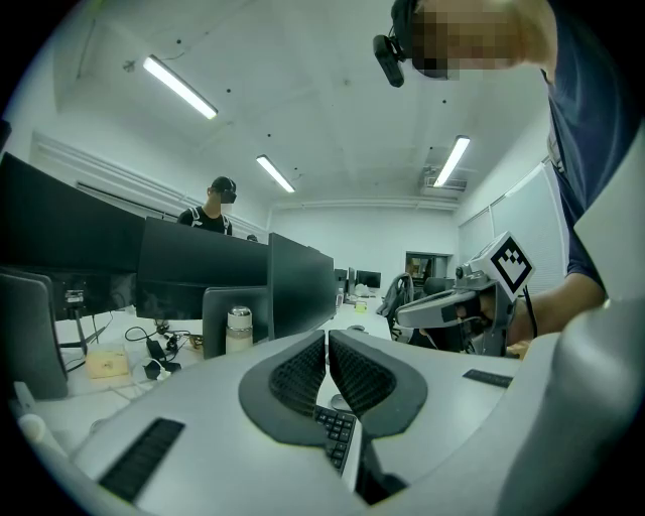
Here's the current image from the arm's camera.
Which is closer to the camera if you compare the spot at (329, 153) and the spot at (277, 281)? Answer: spot at (277, 281)
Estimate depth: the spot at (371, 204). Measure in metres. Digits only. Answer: 3.45
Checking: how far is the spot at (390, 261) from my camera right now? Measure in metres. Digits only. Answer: 3.39
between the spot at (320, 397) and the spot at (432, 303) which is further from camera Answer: spot at (320, 397)
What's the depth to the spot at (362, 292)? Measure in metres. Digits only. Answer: 2.54
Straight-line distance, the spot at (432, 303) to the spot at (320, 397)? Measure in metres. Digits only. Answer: 0.40
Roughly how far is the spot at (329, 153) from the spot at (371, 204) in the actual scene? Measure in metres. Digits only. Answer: 1.50
